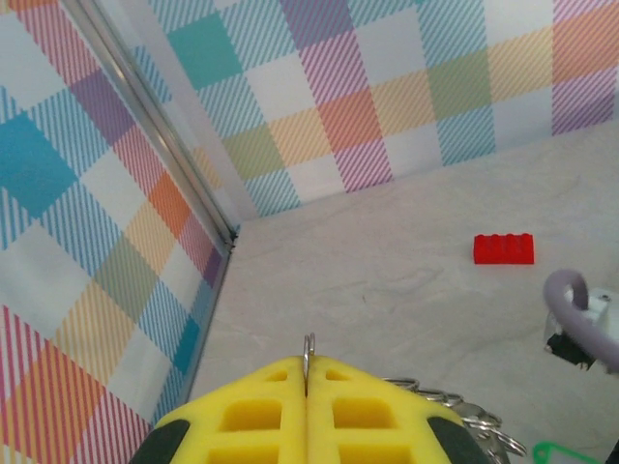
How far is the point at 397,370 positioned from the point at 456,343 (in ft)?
0.221

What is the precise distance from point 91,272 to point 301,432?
0.450 m

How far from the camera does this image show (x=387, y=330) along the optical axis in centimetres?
43.5

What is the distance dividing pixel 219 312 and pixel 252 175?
258 millimetres

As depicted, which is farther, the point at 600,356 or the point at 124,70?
the point at 124,70

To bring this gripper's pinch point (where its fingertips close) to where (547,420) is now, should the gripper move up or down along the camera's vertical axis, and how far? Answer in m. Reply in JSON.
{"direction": "down", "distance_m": 0.120}

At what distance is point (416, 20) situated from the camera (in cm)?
52.8

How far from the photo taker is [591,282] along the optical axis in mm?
389

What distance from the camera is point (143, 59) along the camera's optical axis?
57.7cm

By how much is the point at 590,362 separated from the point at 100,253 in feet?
1.574

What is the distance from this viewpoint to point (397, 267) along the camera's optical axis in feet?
1.658

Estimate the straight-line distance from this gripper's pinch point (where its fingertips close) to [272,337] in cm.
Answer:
40.9

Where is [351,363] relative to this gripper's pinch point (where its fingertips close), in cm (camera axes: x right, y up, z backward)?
(5.2, -10.9, -32.5)

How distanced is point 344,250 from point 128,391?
1.104 ft

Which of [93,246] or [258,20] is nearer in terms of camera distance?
[93,246]

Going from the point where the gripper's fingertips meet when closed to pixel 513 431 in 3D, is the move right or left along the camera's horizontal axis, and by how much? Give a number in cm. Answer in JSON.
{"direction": "right", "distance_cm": 17.4}

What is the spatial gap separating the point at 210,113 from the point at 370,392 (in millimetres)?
621

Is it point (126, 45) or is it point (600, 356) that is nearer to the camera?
point (600, 356)

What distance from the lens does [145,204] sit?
1.864 ft

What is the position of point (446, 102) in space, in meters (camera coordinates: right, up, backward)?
(0.224, 0.205, -0.594)

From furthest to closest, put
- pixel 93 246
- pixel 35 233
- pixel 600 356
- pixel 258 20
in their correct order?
pixel 258 20, pixel 93 246, pixel 35 233, pixel 600 356

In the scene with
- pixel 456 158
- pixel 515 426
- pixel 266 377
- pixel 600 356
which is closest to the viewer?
pixel 266 377

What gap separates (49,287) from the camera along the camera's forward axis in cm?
38.1

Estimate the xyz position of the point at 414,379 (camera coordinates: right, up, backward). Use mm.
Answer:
(110, -146, -376)

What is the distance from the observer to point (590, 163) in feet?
1.715

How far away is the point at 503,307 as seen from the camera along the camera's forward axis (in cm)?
40.4

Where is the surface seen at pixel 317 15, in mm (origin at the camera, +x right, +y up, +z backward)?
(19, 306, -531)
